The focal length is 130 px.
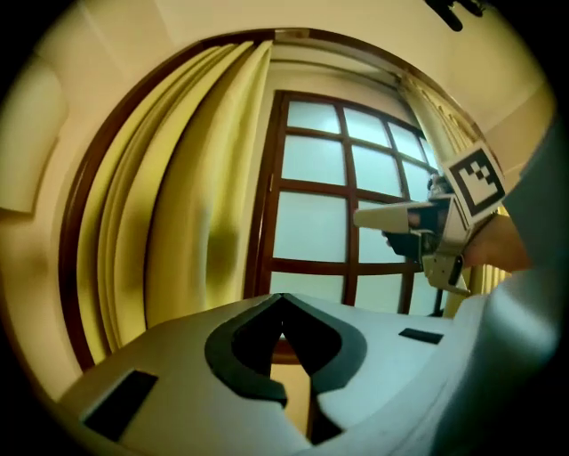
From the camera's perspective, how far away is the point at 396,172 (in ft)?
1.511

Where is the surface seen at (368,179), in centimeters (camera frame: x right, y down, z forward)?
(32.7, -17.8, 44.3)

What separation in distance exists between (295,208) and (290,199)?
33 mm

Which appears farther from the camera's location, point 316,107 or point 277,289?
point 316,107

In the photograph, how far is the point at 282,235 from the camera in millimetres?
396

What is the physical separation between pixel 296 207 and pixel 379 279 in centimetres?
37.8

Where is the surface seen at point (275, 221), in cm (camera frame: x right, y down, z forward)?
(-2.2, -1.5, 39.7)

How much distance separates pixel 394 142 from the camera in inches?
19.48

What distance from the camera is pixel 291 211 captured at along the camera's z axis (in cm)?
40.9

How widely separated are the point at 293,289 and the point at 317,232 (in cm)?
18.9

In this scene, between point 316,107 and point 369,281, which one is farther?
point 316,107

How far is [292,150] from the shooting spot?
445 millimetres

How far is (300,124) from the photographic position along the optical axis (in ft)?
1.541

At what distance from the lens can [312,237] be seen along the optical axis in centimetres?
39.9

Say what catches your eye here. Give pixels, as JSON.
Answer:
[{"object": "window", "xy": [356, 205]}]

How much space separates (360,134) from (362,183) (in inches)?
10.61

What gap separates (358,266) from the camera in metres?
0.389
